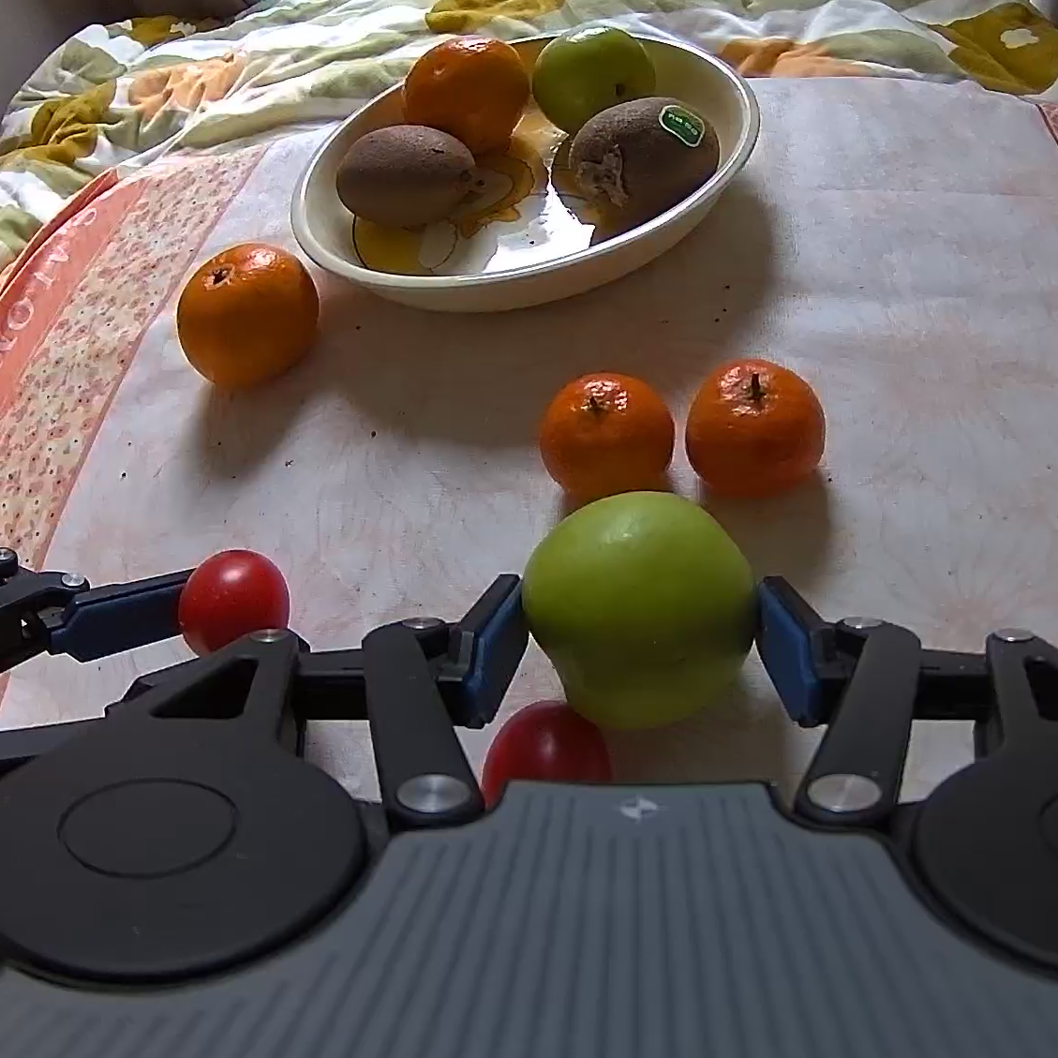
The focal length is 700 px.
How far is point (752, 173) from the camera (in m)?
0.290
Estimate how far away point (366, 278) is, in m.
0.222
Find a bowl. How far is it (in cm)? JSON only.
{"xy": [524, 240], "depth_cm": 26.9}
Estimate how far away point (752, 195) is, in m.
0.281
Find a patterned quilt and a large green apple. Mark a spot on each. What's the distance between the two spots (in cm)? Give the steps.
Patterned quilt: at (305, 62), depth ≈ 85.4 cm
Large green apple: at (638, 600), depth ≈ 11.9 cm
Difference in the image plane ≈ 74.9 cm
Depth difference = 85.4 - 11.9 = 73.5 cm
Distance = sqrt(difference in the image plane^2 + depth difference^2) = sqrt(74.9^2 + 73.5^2) = 104.9 cm
